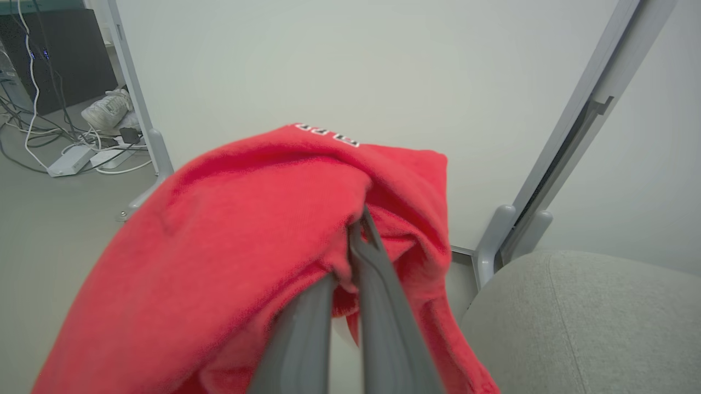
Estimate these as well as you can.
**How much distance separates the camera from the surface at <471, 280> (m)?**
0.722 meters.

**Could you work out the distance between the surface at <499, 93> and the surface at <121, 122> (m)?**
1.392 meters.

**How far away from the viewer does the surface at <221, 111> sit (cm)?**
65.3 centimeters.

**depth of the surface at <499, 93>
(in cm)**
48.0 centimeters.

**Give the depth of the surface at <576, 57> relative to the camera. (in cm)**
41.9 centimeters.

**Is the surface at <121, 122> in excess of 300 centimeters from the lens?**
No.

